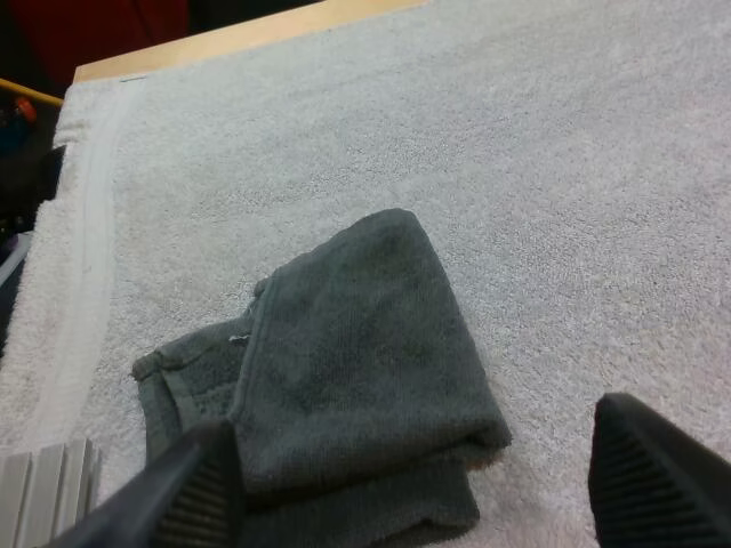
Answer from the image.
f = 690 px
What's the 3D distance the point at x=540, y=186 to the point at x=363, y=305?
Straight line: 128 millimeters.

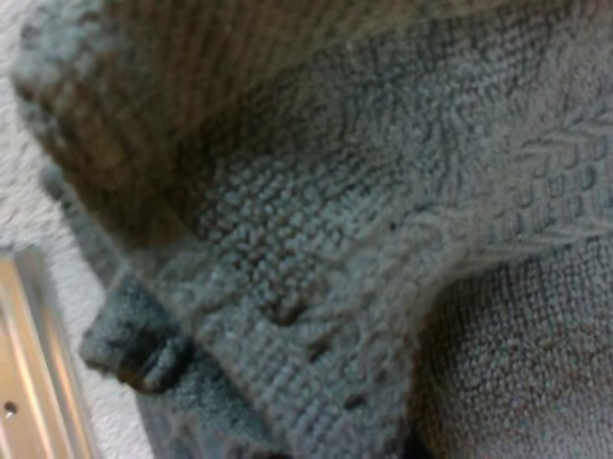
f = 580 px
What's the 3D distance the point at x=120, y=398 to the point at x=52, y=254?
Straight line: 56 millimeters.

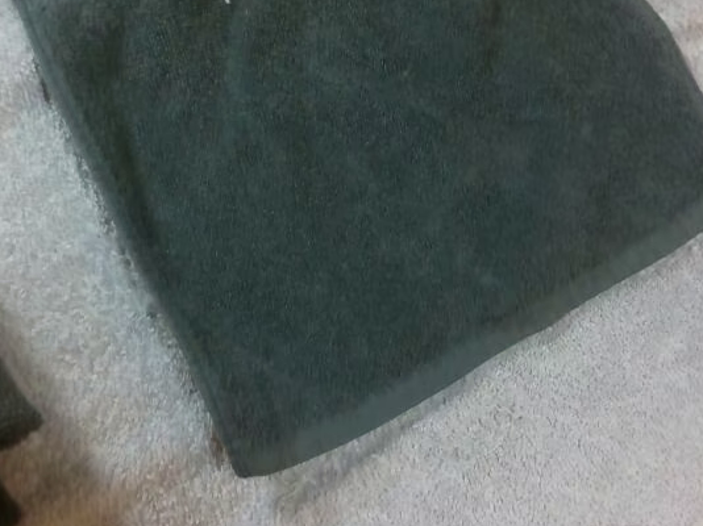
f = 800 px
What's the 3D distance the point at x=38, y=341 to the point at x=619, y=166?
Straight line: 256 millimeters.

